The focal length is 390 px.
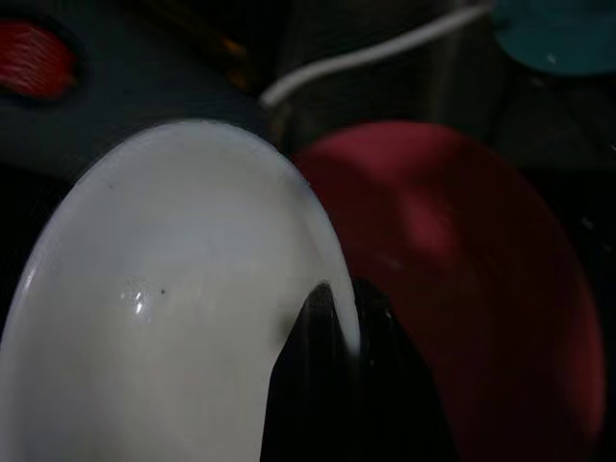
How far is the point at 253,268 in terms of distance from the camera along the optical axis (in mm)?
137

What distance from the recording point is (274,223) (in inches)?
4.99

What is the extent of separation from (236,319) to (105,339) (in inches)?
2.33

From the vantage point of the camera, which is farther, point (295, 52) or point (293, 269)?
point (295, 52)

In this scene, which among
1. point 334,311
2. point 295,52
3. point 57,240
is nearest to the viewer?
point 334,311

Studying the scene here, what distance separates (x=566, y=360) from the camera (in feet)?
0.453

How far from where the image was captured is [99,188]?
135mm

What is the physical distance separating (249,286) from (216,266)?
16 mm

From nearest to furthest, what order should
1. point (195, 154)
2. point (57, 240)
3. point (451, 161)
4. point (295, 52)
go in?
point (195, 154) → point (57, 240) → point (451, 161) → point (295, 52)

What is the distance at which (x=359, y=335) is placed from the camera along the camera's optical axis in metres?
0.078

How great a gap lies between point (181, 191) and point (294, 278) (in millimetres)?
49

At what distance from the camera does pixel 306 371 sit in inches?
2.81

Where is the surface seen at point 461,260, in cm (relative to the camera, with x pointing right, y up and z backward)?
(7.6, -1.5, -19.4)

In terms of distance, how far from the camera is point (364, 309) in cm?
8.0

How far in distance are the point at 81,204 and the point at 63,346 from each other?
0.057 meters

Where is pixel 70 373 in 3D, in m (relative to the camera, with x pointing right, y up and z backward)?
(-0.091, -0.055, -0.150)

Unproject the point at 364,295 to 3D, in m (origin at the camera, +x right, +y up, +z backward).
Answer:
(0.012, -0.014, -0.083)

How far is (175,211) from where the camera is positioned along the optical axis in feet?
0.463

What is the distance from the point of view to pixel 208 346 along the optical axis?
14.5cm

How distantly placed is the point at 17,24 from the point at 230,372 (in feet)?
0.618

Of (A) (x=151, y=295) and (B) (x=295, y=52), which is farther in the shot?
(B) (x=295, y=52)
